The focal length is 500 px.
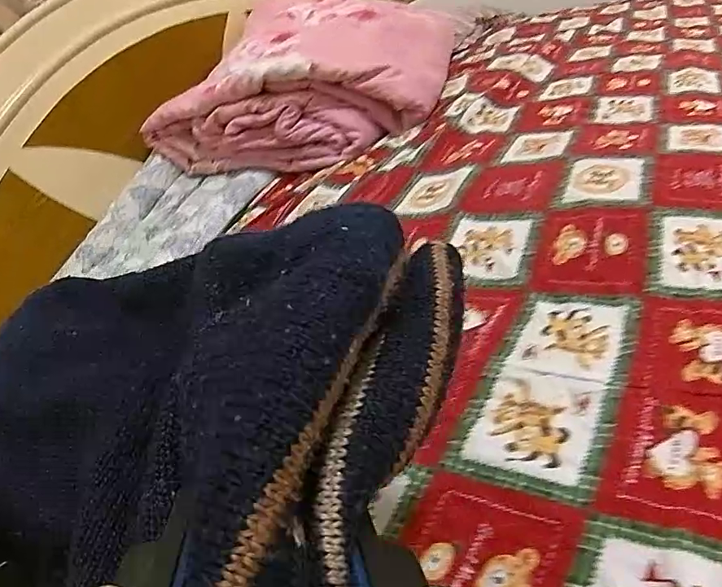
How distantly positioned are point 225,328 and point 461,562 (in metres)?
0.18

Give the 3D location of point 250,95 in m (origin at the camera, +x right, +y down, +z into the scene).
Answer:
(-0.161, -0.319, 0.741)

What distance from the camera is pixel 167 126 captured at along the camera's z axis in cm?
82.8

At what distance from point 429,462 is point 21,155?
838 mm

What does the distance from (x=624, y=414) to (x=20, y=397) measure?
287 millimetres

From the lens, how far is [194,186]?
0.86 m

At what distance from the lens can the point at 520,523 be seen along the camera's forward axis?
224mm

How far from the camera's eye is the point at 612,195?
387 millimetres

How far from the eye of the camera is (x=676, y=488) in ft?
0.65

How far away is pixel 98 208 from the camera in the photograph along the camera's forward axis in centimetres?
82.8

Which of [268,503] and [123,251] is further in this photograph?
[123,251]

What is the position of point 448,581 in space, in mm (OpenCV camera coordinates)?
(49, 137, 214)

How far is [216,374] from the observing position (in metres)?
0.11

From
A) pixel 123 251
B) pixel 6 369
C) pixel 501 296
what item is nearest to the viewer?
pixel 6 369

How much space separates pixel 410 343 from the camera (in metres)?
0.12

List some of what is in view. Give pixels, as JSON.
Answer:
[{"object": "bed", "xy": [708, 302]}]

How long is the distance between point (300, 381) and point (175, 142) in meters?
0.86
